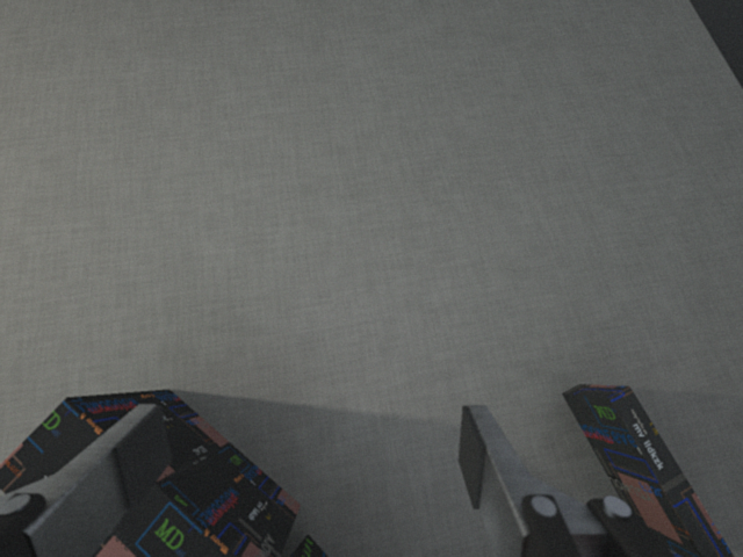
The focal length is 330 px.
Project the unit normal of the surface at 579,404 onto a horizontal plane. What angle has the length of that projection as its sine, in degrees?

About 90 deg

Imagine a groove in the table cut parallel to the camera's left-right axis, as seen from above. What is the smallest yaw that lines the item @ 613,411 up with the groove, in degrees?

About 66 deg

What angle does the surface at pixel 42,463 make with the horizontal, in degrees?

About 0 deg

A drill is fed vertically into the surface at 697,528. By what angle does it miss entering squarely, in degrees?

About 1 deg

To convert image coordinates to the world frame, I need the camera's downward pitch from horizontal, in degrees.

About 73 deg

